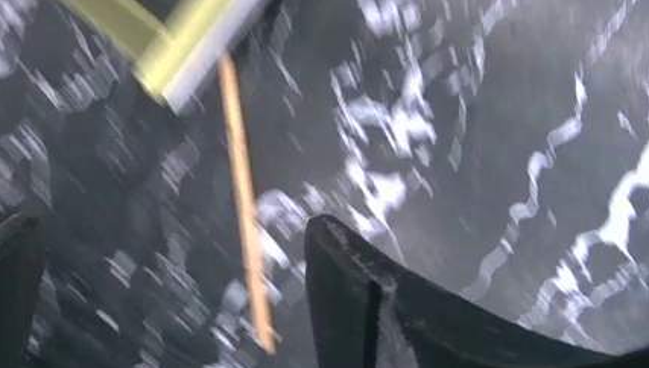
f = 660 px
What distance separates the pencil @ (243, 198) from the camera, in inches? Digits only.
13.3
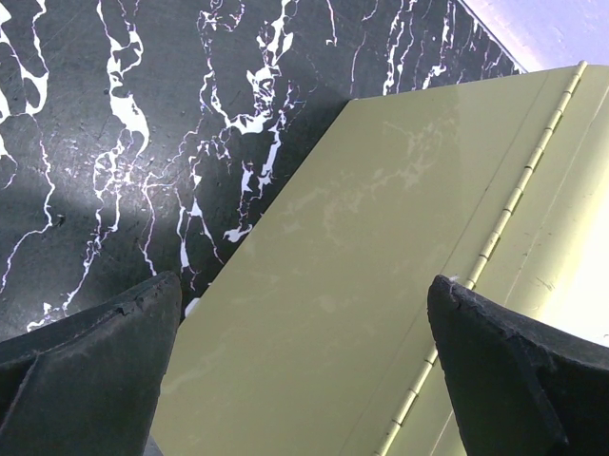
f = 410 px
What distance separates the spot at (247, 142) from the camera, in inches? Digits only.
11.4
